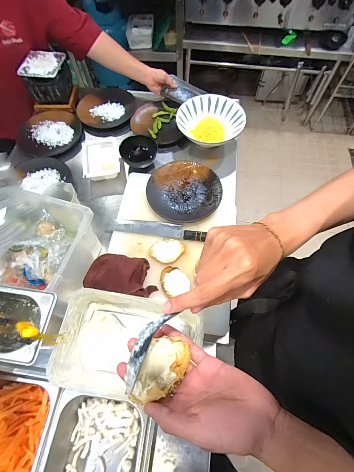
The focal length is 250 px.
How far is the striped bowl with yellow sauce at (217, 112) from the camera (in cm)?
75.5
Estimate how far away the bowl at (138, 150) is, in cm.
72.7
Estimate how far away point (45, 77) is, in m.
0.737
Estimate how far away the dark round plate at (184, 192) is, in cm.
66.6
